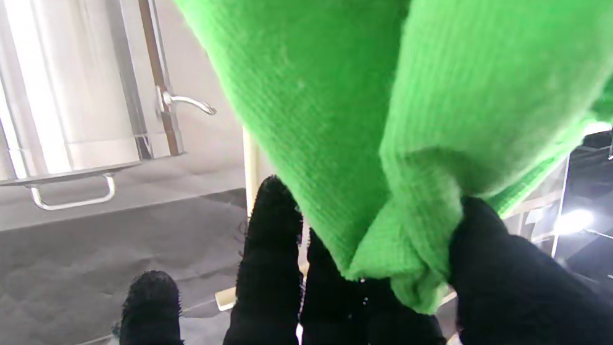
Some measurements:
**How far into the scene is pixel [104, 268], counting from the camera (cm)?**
46.2 cm

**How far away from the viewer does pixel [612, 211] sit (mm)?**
3888 mm

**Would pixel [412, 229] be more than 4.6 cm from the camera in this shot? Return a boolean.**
True

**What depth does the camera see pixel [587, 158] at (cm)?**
401.3 cm

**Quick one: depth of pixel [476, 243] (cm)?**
7.2 cm

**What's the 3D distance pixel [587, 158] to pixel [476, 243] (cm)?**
528.3 cm

